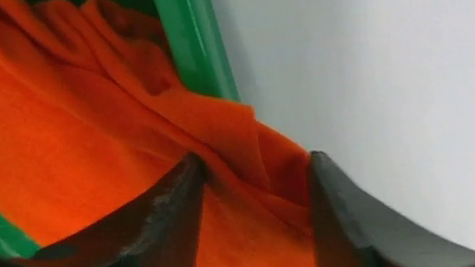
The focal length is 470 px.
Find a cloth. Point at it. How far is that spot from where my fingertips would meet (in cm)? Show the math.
Where the fingertips would meet: at (251, 164), depth ~ 14.9 cm
Cloth: at (54, 104), depth ~ 14.3 cm
Ahead = object depth - fingertip depth = 14.3 - 14.9 = -0.6 cm
Right of the fingertips ~ -6.1 cm
Down from the fingertips ~ -1.9 cm
Straight-line distance = sqrt(ahead**2 + right**2 + down**2) = sqrt((-0.6)**2 + (-6.1)**2 + (-1.9)**2) = 6.4 cm
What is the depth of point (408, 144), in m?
0.217
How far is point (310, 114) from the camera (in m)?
0.218
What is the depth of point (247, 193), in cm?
13.4
